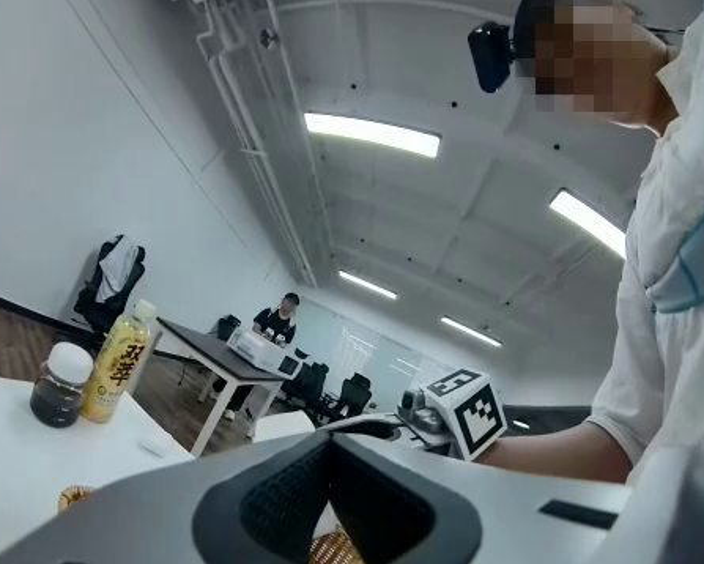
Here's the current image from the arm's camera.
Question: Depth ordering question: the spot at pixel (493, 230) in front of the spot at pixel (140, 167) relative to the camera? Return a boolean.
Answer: False

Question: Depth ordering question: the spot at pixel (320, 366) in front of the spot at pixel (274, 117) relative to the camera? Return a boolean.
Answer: False

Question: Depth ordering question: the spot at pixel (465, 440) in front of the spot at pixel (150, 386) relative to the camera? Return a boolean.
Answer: True

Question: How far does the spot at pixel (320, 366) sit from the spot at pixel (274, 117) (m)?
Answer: 4.0 m.

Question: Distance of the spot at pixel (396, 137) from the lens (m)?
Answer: 1.8 m.

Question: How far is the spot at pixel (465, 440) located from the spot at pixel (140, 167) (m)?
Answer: 2.8 m.

